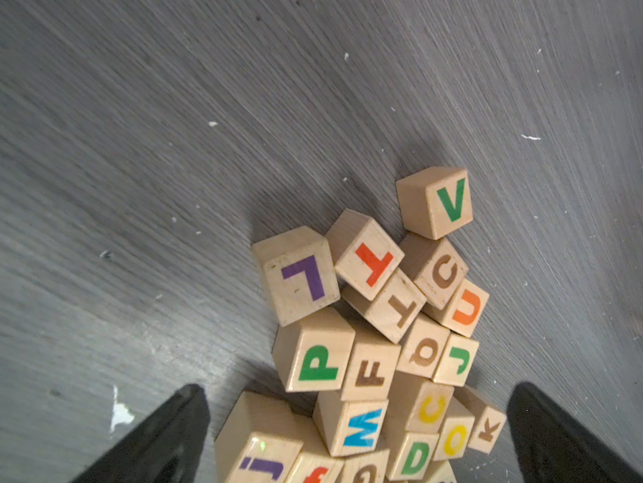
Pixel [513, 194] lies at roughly 22.7 cm from the camera.
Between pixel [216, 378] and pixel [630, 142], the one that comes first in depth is pixel [216, 378].
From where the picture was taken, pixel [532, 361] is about 28.3 cm away.
